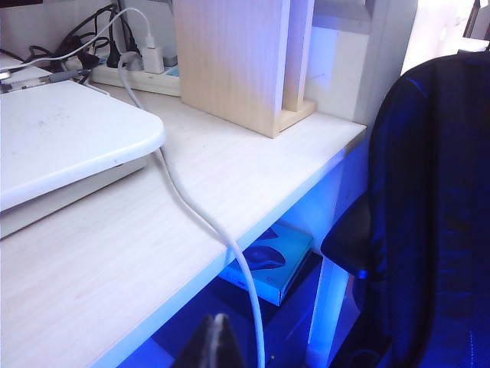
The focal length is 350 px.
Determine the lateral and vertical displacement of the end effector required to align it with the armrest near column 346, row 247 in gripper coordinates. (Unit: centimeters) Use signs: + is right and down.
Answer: +12.9, +20.9
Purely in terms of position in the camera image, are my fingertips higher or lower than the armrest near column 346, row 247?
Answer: lower
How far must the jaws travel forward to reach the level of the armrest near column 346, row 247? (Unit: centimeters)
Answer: 29.1
